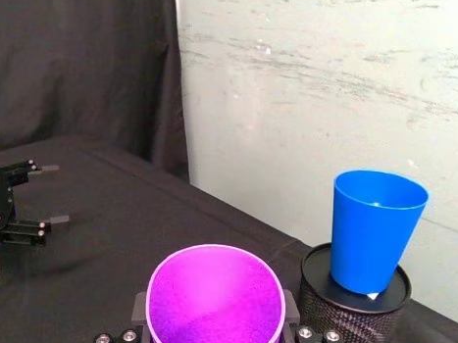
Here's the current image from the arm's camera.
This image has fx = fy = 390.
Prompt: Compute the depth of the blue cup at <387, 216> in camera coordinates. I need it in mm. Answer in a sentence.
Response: The distance from the camera to the blue cup at <387, 216> is 255 mm.

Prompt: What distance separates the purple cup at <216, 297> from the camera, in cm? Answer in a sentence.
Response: The purple cup at <216, 297> has a depth from the camera of 17 cm.

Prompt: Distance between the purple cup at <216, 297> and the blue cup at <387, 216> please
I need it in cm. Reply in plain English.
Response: Straight-line distance, the purple cup at <216, 297> to the blue cup at <387, 216>: 15 cm.

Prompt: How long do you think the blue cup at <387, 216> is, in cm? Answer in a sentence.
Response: Physically, the blue cup at <387, 216> is about 9 cm in length.

